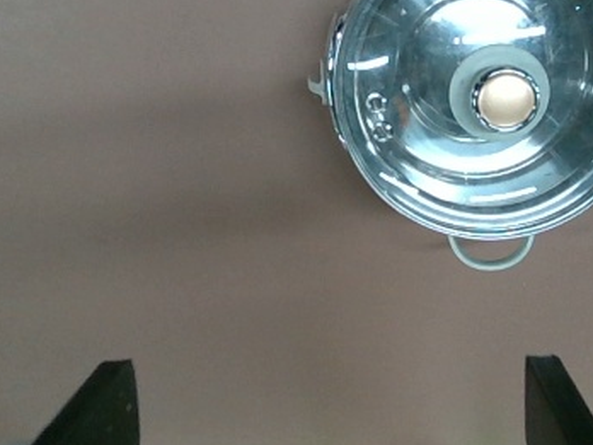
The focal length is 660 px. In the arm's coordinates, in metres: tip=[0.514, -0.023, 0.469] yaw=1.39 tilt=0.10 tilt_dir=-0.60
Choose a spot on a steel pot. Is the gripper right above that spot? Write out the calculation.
Steel pot: pixel (486, 82)
Where the gripper would land: (375, 111)
Offset right in the image ≈ 0.078 m
Offset up in the image ≈ 0.030 m
Image right, in the arm's axes = (cos(yaw), sin(yaw)) = (cos(1.39), sin(1.39)) = (0.180, 0.984)
Image up, in the arm's axes = (-sin(yaw), cos(yaw)) = (-0.984, 0.180)
Move = offset right × image right + offset up × image up = 0.078 × (0.180, 0.984) + 0.030 × (-0.984, 0.180) = (-0.015, 0.082) m
Goal = tip + move = (0.514, -0.023) + (-0.015, 0.082) = (0.499, 0.059) m
Length of the move = √((-0.015)² + 0.082²) = 0.083 m
Lined up (within 0.02 m)? 0.083 ≥ 0.02, so no
